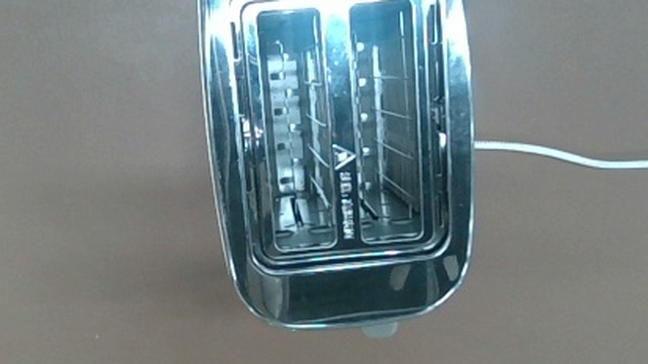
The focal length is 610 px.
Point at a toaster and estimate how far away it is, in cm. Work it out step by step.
Pixel: (336, 110)
Edge pixels: (206, 126), (471, 107)
Size in pixels = √((471 − 206)² + (126 − 107)²) = 266 px
True size ≈ 15.4 cm
Distance = focal length × true size ÷ size in pixels = 610 × 15.4 ÷ 266 = 35.3 cm
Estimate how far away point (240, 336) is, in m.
0.57
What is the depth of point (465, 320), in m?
0.57
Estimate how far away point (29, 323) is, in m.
0.56
